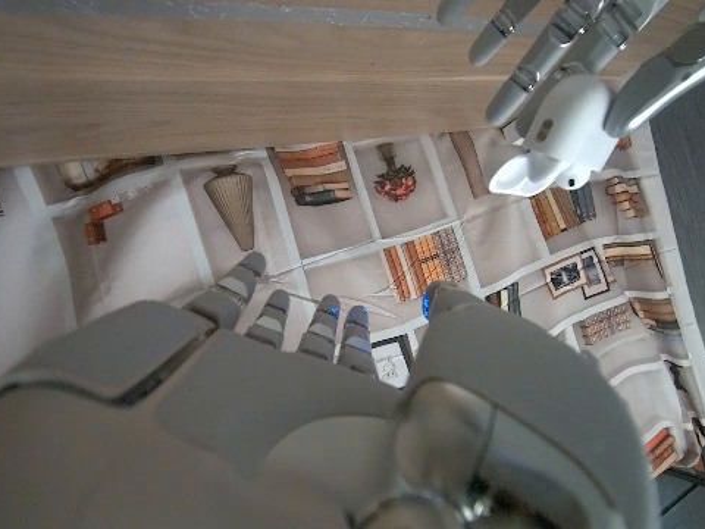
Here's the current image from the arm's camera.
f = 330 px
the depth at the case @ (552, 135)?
13.9 centimetres
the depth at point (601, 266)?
80.4 centimetres
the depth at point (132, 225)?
48.4 centimetres
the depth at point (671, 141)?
152.3 centimetres
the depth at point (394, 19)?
38.3 centimetres
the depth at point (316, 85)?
45.6 centimetres
